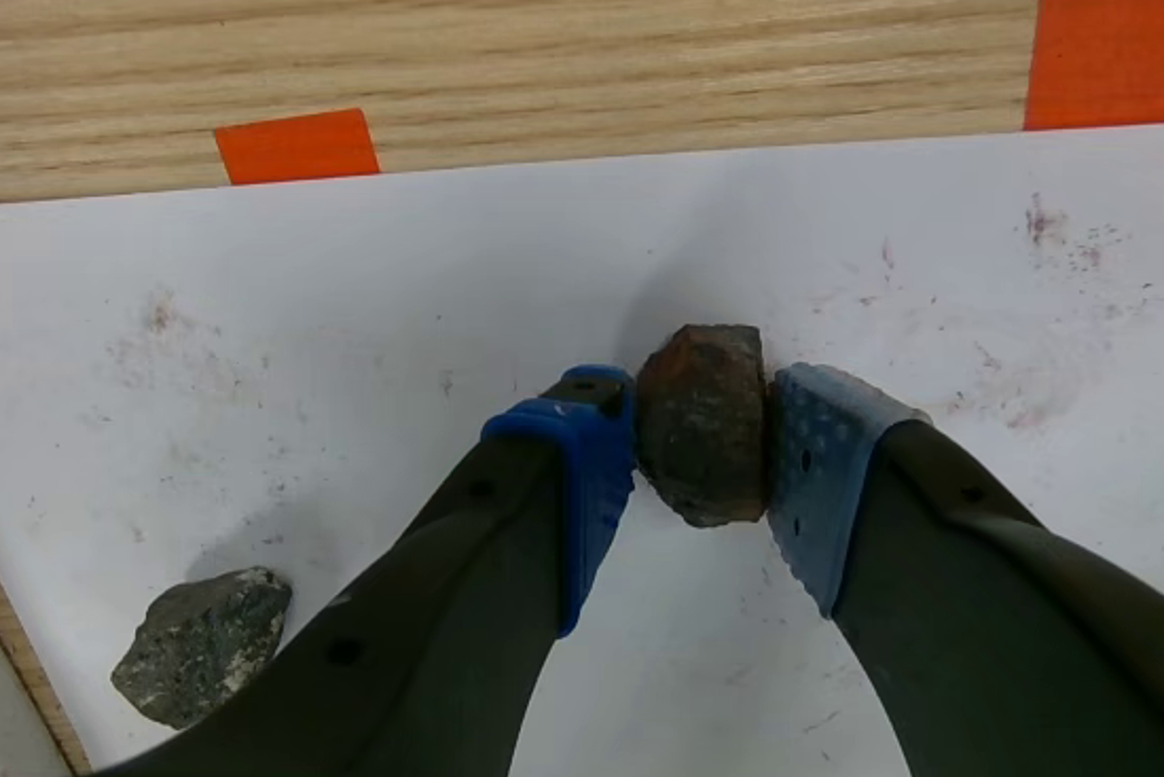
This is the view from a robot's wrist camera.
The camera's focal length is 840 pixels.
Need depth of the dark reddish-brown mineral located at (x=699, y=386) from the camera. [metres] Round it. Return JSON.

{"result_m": 0.12}

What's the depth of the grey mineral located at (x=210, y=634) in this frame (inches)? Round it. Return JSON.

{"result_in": 5}

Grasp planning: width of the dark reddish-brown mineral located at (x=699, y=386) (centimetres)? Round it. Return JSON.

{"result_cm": 2}

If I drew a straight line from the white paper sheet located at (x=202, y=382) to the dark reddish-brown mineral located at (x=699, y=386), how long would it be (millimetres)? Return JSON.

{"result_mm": 73}

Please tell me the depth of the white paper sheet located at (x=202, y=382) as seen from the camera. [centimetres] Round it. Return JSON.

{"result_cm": 12}

